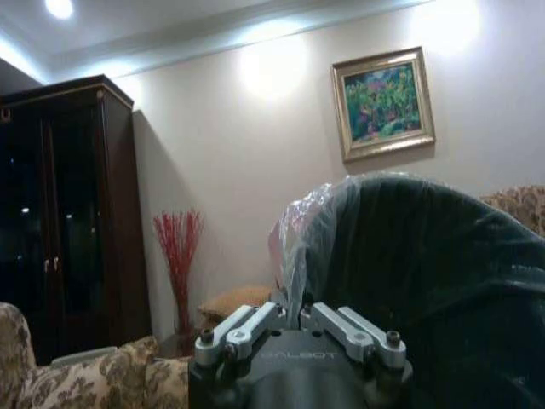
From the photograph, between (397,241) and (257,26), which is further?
(257,26)

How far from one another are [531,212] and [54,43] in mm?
3863

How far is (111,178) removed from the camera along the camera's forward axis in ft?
6.562

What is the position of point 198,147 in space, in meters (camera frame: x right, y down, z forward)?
(-0.676, -0.381, 2.398)

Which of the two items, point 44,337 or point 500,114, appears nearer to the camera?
point 44,337

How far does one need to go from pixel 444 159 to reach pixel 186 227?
7.184 feet

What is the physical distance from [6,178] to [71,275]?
2.491ft

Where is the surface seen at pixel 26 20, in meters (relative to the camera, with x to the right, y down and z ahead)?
(-1.927, -1.069, 2.121)

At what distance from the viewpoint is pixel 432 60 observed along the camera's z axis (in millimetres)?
2365

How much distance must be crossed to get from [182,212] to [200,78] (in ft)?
2.955

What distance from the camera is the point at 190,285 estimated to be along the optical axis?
91.03 inches

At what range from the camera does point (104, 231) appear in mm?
1951

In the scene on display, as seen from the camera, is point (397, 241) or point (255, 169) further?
point (255, 169)

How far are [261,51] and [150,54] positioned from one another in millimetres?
1004

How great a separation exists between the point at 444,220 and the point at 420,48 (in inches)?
99.87

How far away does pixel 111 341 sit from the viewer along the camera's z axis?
6.184 ft

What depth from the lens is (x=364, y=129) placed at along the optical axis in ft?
7.681

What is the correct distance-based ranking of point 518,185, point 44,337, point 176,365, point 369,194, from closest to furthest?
point 369,194 < point 176,365 < point 44,337 < point 518,185

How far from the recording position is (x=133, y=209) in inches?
88.39

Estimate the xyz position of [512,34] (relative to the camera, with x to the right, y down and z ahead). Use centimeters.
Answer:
(200.5, -109.3, 233.5)

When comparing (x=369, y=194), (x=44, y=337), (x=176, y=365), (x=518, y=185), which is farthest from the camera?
(x=518, y=185)

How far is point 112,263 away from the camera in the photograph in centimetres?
193.4

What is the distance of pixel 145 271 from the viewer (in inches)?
90.53
